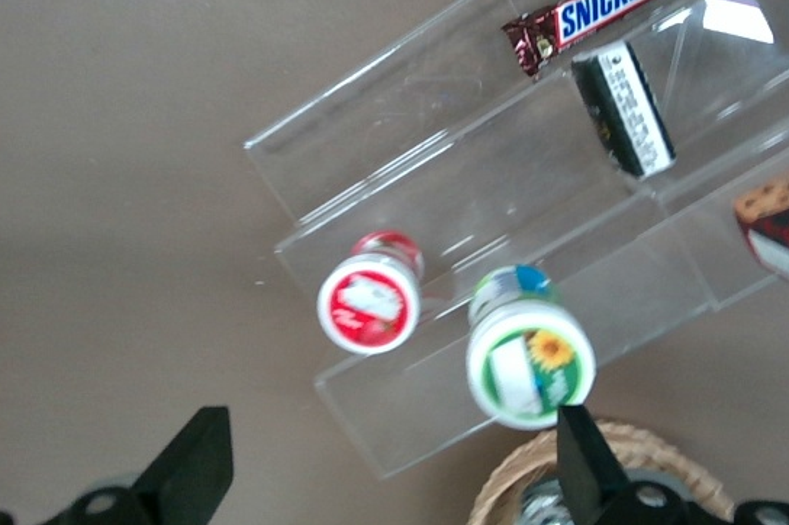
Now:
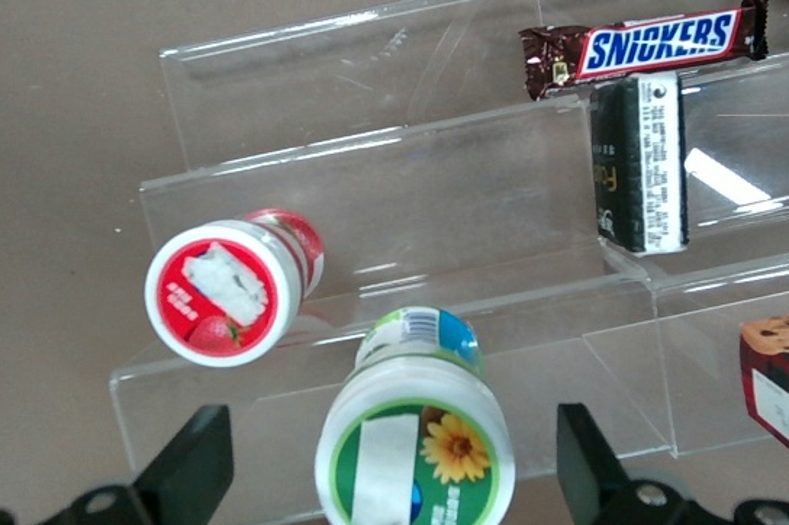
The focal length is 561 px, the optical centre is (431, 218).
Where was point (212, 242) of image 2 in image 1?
[352, 275]
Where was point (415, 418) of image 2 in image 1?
[520, 339]
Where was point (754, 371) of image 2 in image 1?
[750, 231]
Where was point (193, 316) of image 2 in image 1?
[358, 325]
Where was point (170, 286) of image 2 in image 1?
[336, 311]
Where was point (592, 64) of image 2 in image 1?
[567, 33]
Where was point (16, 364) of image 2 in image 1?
[227, 402]
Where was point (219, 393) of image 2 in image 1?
[389, 369]
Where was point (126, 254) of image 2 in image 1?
[273, 299]
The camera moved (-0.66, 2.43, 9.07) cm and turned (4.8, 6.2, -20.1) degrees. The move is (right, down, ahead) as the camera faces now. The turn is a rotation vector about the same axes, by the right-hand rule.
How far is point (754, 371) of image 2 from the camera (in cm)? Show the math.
Match in image 1: (750, 231)
Lens distortion: small
Without the rotation = (750, 231) rotated by (-4.8, -6.2, 20.1) degrees = (648, 370)
Parallax in x = 648 - 754 = -106 px
Pixels from centre = 648 - 431 = 217 px
Depth = (focal length * move right - pixels from centre * move ahead) / parallax = (561 * (-0.66) - 217 * 9.07) / (-106) = (-370.26 - 1968.19) / (-106) = -2338.45 / (-106) = 22.1 cm
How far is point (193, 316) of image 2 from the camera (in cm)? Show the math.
Match in image 1: (358, 325)
Lens distortion: small
Without the rotation = (358, 325) rotated by (-4.8, -6.2, 20.1) degrees = (252, 333)
Parallax in x = 252 - 193 = 59 px
Pixels from centre = 252 - 431 = -179 px
Depth = (focal length * move right - pixels from centre * move ahead) / parallax = (561 * (-0.66) - (-179) * 9.07) / 59 = (-370.26 - (-1623.53)) / 59 = 1253.27 / 59 = 21.2 cm
